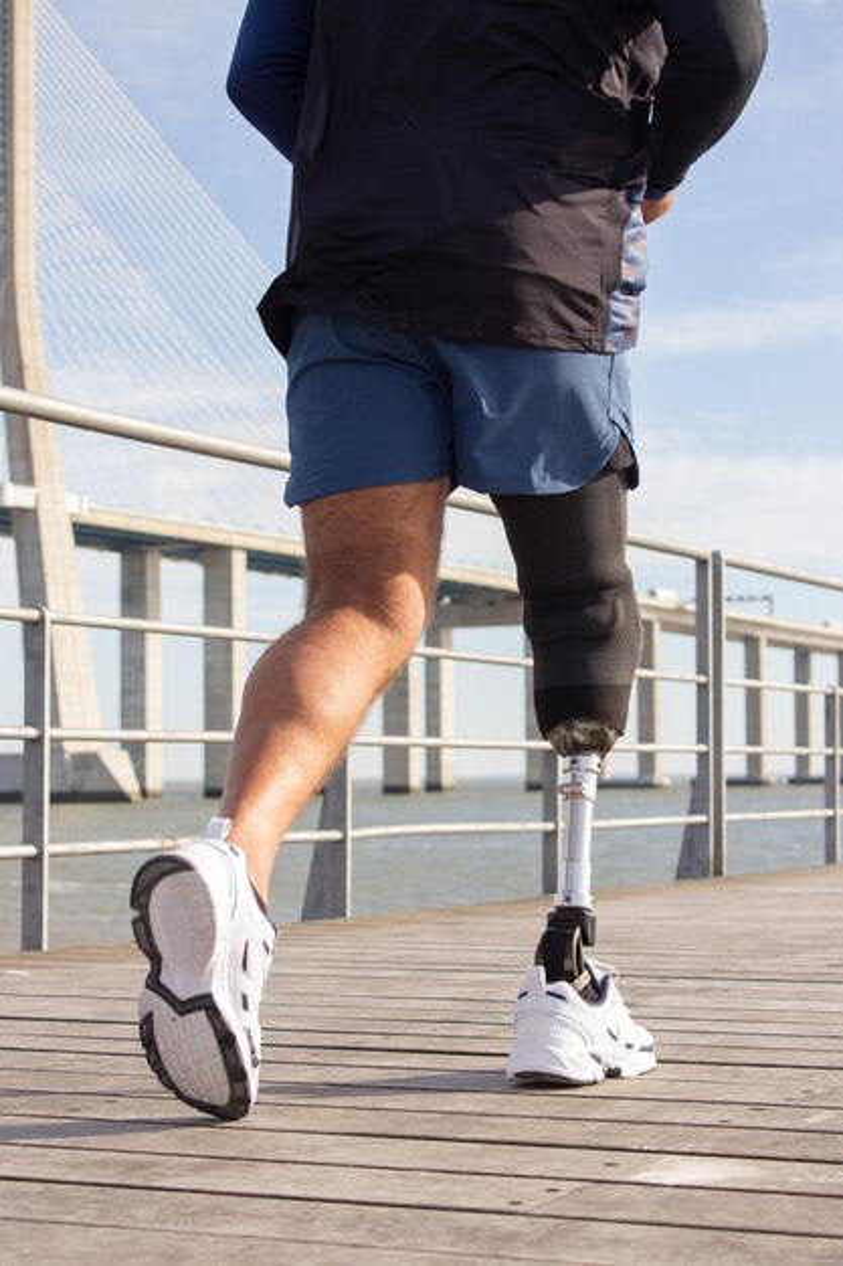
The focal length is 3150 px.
- I want to know how far the white sneaker at [203, 971] is from the camera. [meters]
= 3.04
- I want to know how far the blue shorts is from the camera. [meters]
= 3.40
- I want to know how far the prosthetic leg at [581, 735] is from the camera. [meters]
= 3.63
